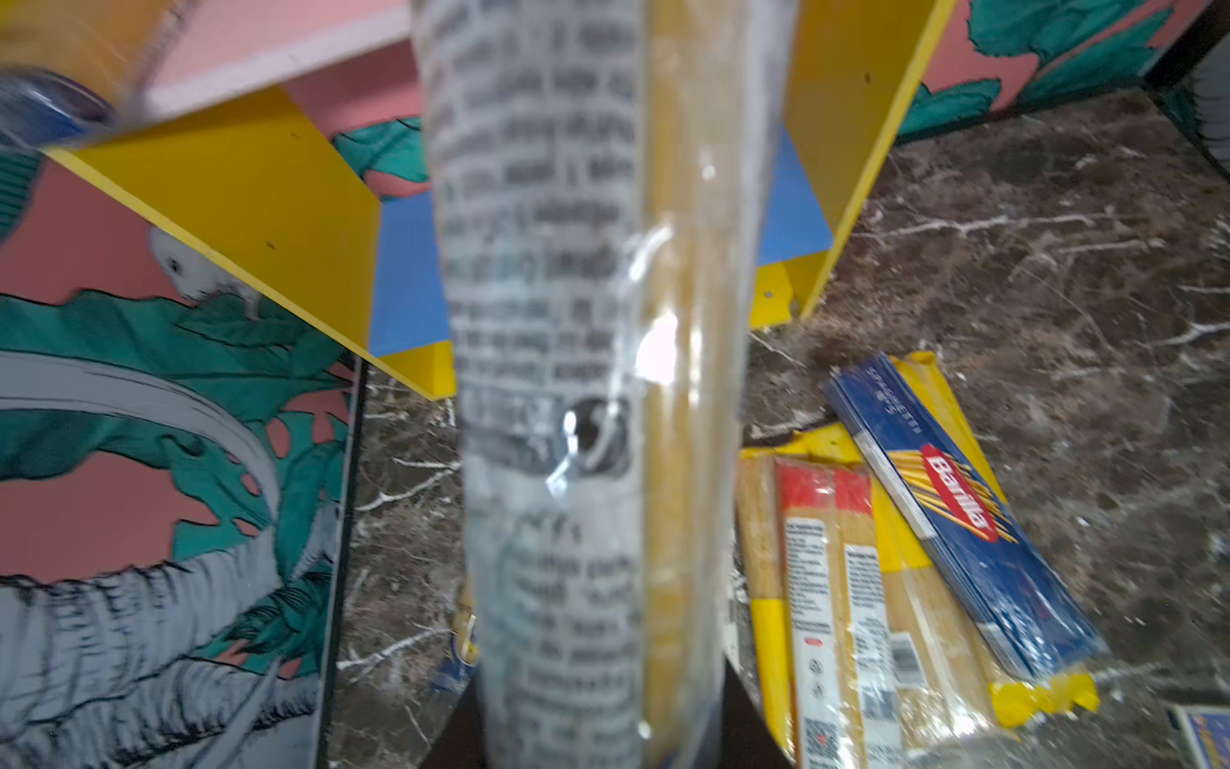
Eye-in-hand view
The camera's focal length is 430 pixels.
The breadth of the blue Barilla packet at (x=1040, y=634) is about 7.7cm.
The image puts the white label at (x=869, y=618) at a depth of 37.6cm.
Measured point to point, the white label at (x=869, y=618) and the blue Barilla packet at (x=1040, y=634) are 11.8cm apart.
